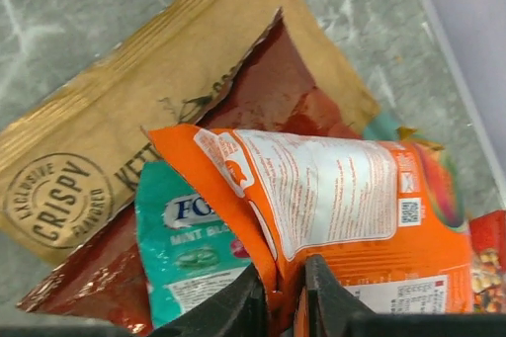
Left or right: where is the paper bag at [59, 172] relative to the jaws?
Left, that's it.
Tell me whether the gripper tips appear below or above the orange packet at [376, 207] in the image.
The gripper tips appear below the orange packet at [376, 207] in the image.
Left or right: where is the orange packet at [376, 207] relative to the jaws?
Right, that's it.
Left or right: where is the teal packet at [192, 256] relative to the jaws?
Left, that's it.
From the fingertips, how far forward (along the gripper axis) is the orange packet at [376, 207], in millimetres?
22 mm along the approach axis.
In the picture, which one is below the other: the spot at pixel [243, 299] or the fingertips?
In the picture, the spot at pixel [243, 299] is below the fingertips.
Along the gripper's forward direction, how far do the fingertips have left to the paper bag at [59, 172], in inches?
About 1.8 in.
